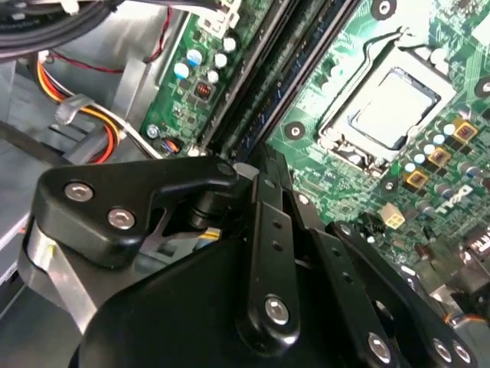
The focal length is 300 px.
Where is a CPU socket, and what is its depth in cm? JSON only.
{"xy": [396, 92], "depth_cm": 16.3}
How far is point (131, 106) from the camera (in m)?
0.182
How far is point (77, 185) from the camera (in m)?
0.076
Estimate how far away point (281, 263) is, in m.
0.079
